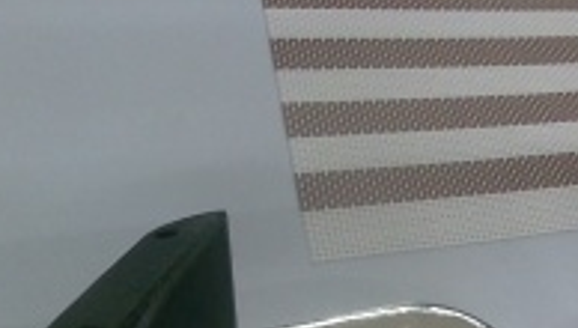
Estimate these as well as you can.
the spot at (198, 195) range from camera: 17.7 cm
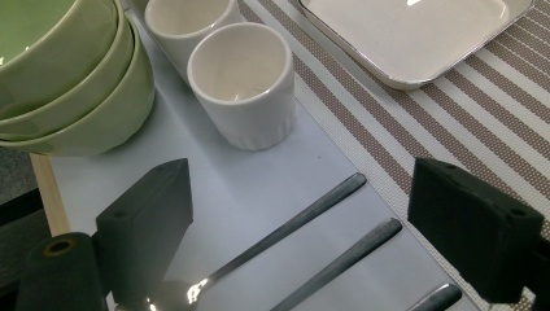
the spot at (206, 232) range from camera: 19.5 cm
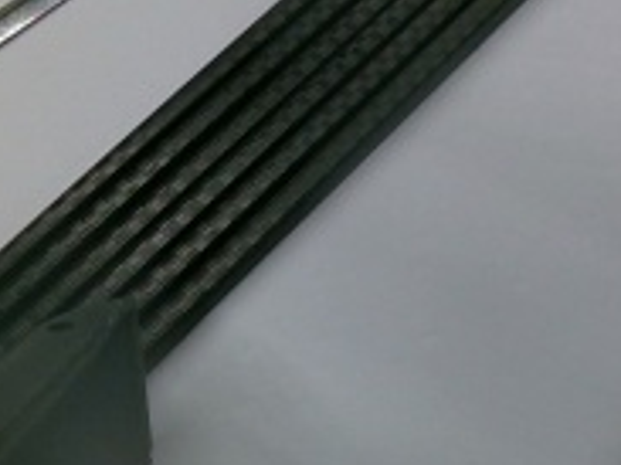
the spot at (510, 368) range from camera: 10.5 cm
